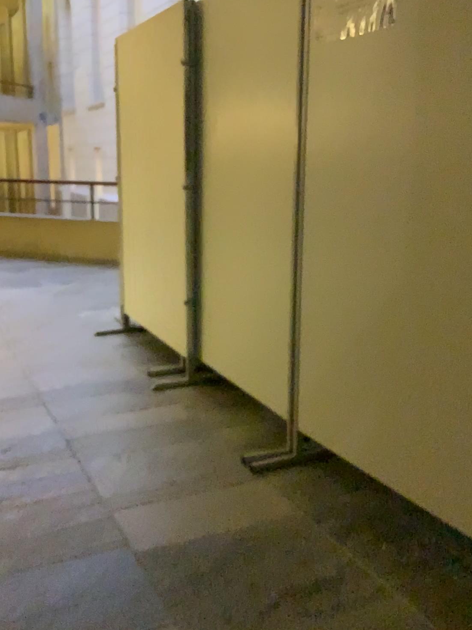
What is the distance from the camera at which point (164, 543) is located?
218 centimetres

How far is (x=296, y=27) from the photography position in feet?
8.19

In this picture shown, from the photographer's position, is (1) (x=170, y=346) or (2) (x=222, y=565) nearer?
(2) (x=222, y=565)

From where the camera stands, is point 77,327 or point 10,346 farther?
point 77,327

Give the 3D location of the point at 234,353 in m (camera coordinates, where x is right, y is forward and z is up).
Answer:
(0.00, 3.27, -0.18)

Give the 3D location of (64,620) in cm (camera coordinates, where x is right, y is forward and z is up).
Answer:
(-45, 182, -79)

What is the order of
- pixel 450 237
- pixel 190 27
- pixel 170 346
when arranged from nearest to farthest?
pixel 450 237 → pixel 190 27 → pixel 170 346

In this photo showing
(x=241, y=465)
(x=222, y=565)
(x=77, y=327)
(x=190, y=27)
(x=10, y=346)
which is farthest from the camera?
(x=77, y=327)

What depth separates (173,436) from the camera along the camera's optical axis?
300 cm

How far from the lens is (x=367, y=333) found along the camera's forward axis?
2.31m

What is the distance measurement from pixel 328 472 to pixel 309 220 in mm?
959

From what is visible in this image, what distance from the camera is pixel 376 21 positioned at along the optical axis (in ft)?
6.91

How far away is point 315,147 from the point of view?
2464 mm

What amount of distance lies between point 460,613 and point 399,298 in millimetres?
889

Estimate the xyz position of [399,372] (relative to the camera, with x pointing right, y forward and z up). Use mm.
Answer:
(508, 2182, -178)

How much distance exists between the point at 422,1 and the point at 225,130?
1.33 meters

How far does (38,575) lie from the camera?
2.00 metres

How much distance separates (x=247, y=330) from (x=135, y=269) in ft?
4.97

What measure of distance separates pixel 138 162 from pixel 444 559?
2.86 m

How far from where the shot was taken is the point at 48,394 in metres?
3.49

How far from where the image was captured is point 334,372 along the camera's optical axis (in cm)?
251

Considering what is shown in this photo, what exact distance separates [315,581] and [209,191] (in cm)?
194

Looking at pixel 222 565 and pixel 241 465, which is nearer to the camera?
pixel 222 565
